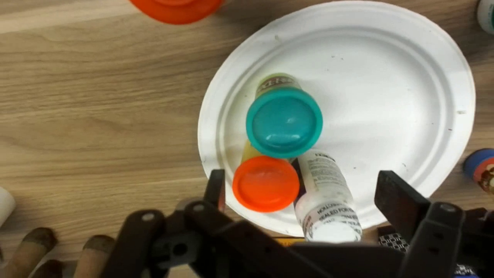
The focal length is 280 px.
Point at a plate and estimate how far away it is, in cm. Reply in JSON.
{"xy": [393, 77], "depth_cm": 22.1}
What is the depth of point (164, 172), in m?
0.28
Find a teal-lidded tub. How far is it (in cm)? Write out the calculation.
Location: (284, 122)
Endpoints: (257, 150), (306, 92)
Apparent size = sqrt((306 - 257)**2 + (150 - 92)**2) = 76 px
Actual size ~ 5.1 cm
Depth = focal length * actual size / apparent size = 280 * 5.1 / 76 = 18.8 cm
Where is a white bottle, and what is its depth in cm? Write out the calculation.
Location: (325, 179)
Endpoints: (294, 208), (350, 191)
Apparent size = sqrt((350 - 294)**2 + (208 - 191)**2) = 59 px
Actual size ~ 4.3 cm
Depth = focal length * actual size / apparent size = 280 * 4.3 / 59 = 20.4 cm
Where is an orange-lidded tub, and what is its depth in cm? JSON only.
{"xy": [266, 183], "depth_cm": 21.4}
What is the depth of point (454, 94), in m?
0.21
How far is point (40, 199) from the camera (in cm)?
30.1
